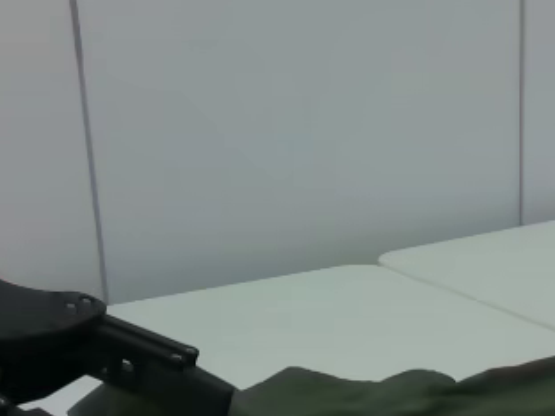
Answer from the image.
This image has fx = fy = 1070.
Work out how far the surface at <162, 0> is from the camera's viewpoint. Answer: 84.7 cm
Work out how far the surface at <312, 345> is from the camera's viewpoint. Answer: 68.7 cm
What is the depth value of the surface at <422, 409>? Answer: 53.0 cm
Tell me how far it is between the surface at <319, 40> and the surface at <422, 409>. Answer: 44.0 cm
